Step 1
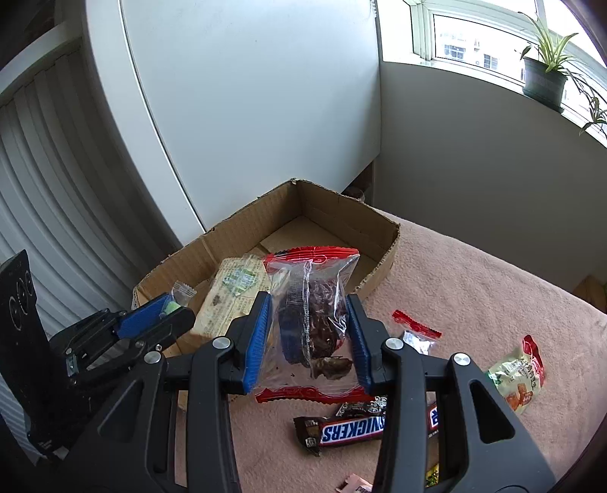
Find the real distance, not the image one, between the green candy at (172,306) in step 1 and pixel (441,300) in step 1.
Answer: 10.4 inches
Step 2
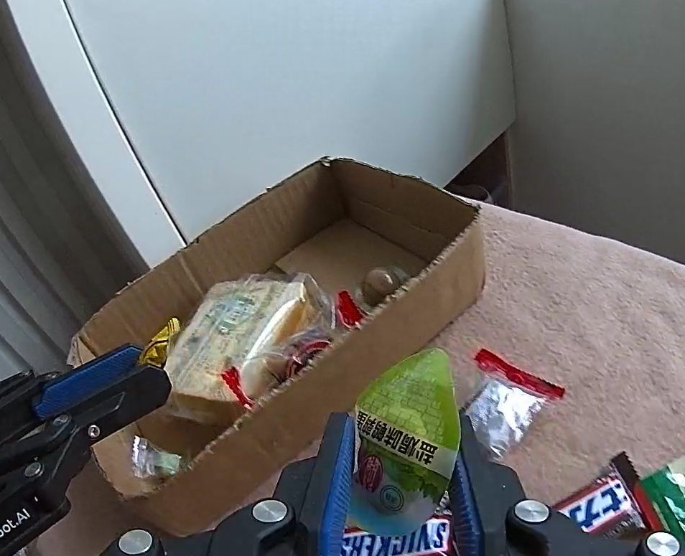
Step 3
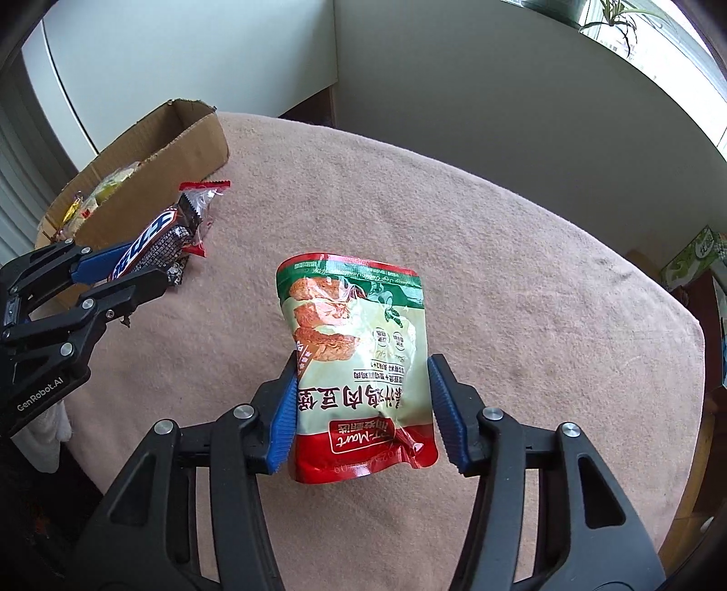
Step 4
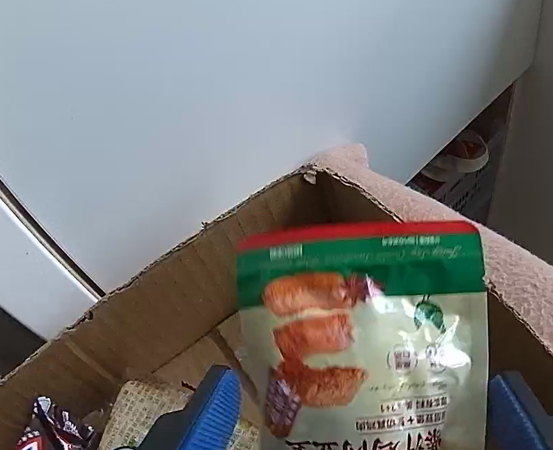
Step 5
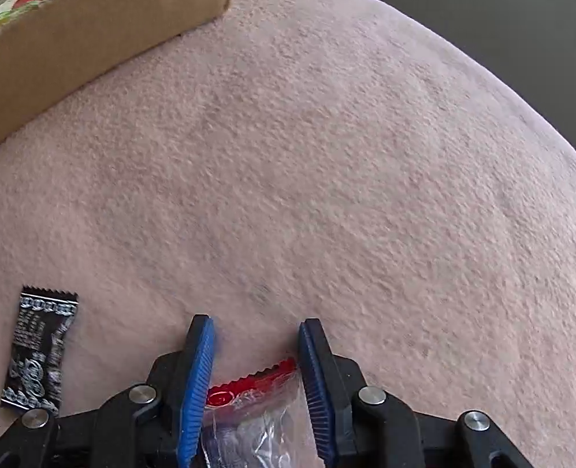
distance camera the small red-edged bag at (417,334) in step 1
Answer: 7.2 inches
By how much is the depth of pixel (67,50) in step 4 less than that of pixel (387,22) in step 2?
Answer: 11.2 inches
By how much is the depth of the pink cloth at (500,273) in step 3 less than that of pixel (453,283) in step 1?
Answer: 1.7 inches
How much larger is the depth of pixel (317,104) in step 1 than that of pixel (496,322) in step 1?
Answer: 8.2 inches
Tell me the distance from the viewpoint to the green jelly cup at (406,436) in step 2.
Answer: 4.0 inches
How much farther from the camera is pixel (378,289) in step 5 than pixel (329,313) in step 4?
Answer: 1.4 inches
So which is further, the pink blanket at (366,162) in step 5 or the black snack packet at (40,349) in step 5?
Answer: the pink blanket
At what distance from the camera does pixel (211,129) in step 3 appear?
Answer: 8.4 inches
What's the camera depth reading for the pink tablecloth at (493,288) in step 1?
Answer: 8.4 inches
